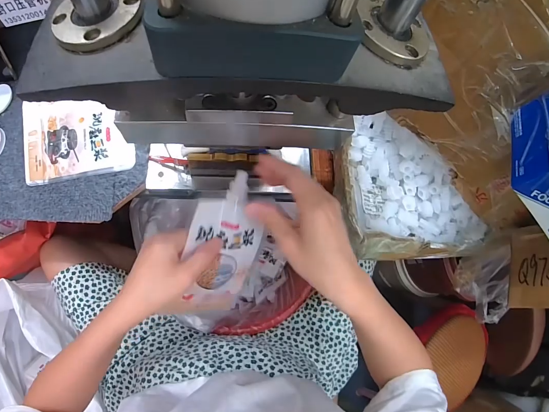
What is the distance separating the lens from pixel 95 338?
0.815ft

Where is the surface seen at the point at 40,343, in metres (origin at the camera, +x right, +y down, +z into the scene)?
(-0.369, 0.240, 0.380)

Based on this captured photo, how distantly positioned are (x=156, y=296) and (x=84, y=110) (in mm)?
278

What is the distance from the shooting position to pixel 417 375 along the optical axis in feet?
0.94

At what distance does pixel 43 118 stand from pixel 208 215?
0.28 meters

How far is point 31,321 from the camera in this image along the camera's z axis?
1.272ft

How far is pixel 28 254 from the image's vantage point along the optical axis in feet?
1.54

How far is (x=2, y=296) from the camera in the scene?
0.38m

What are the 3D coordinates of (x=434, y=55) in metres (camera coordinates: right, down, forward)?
(0.108, -0.090, 0.166)

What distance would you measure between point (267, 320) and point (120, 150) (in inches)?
15.56

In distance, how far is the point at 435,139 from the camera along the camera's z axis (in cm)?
31.0

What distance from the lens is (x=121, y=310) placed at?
10.21 inches

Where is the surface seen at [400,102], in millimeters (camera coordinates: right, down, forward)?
(72, -54, 159)

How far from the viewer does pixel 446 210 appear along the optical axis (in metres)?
0.37

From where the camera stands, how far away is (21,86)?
0.12m
